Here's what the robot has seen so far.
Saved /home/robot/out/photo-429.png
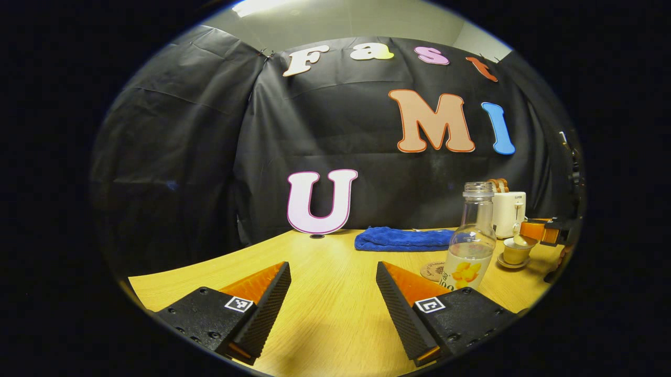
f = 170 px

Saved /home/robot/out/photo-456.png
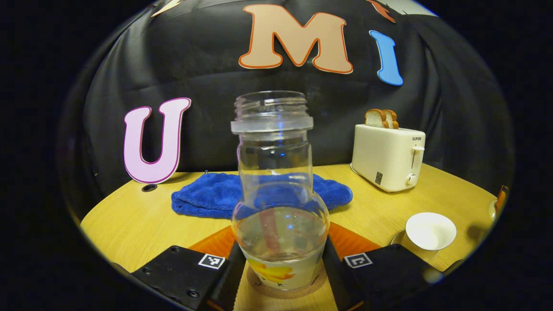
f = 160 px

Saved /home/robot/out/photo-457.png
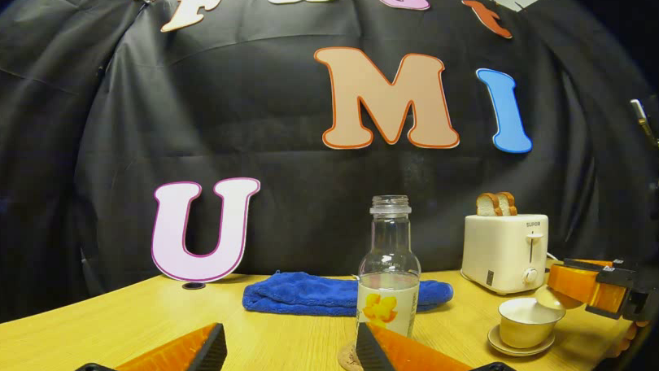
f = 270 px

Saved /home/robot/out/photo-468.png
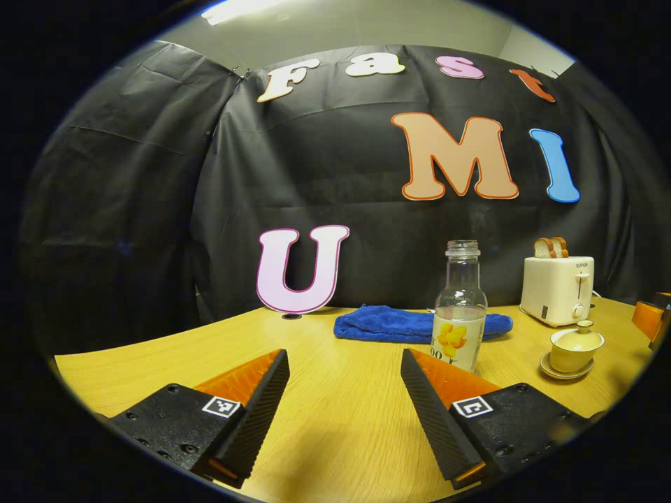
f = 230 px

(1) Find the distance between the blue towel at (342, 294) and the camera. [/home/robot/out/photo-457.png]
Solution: Approx. 0.401 m.
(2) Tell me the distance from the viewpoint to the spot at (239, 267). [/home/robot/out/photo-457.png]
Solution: Approx. 0.668 m.
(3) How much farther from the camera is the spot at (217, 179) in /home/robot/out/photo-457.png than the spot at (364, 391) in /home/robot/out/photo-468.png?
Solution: 0.457 m.
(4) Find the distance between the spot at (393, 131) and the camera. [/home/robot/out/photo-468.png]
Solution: Approx. 0.612 m.
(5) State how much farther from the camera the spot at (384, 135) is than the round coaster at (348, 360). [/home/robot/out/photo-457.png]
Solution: Approx. 0.437 m.
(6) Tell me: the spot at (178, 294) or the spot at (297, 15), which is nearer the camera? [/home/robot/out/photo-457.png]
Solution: The spot at (178, 294).
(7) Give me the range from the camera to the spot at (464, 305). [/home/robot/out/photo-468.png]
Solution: Approx. 0.203 m.
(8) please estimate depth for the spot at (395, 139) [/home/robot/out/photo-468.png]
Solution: Approx. 0.613 m.
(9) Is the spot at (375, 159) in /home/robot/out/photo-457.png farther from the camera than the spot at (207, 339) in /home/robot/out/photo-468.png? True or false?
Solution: True.
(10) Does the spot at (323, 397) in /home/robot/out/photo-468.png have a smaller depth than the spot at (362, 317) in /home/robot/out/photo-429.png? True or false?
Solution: False.
